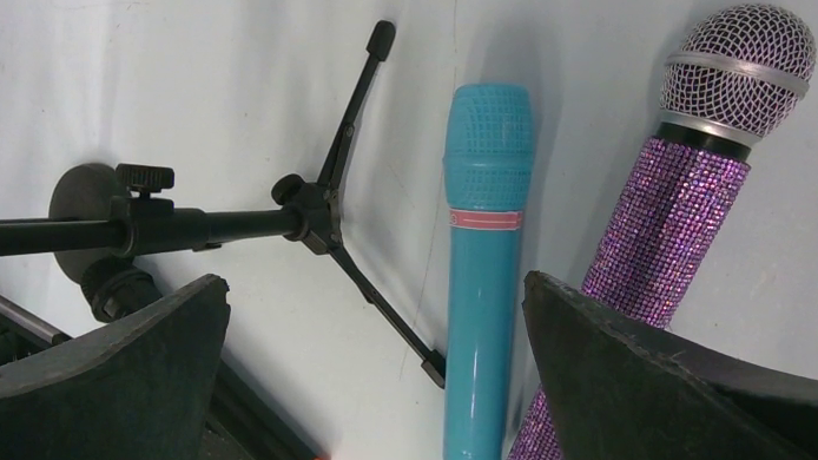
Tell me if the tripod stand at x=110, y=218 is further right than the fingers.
No
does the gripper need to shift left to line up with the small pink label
No
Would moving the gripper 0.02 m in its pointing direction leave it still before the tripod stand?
Yes
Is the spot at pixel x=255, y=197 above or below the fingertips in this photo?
Above
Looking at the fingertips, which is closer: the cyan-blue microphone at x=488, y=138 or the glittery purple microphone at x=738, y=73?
cyan-blue microphone
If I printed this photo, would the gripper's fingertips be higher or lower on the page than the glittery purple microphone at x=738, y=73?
Lower
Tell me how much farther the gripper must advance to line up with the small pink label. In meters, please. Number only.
0.079
